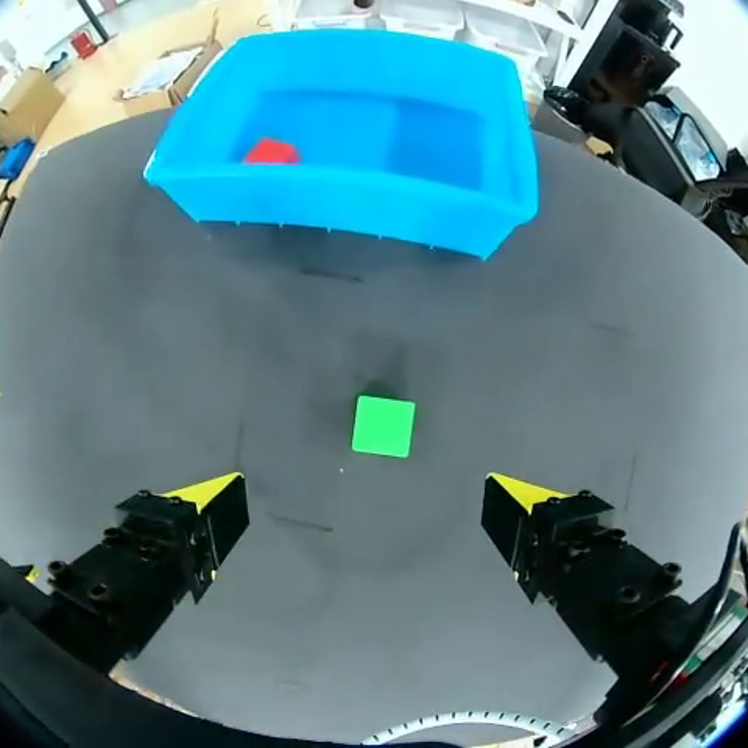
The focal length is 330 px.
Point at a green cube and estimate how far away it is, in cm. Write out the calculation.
Location: (384, 427)
Opposite edges: (379, 456), (387, 397)
Size in the image = √((387 - 379)² + (456 - 397)²) = 60 px
True size ≈ 3.0 cm
Depth = focal length · true size / size in the image = 330 · 3.0 / 60 = 16.5 cm
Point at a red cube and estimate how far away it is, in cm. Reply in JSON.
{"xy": [270, 151], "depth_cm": 17.7}
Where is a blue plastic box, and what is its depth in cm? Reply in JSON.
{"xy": [335, 209], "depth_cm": 17.7}
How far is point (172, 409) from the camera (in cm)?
19.0
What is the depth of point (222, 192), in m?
0.160
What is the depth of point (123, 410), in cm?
18.8
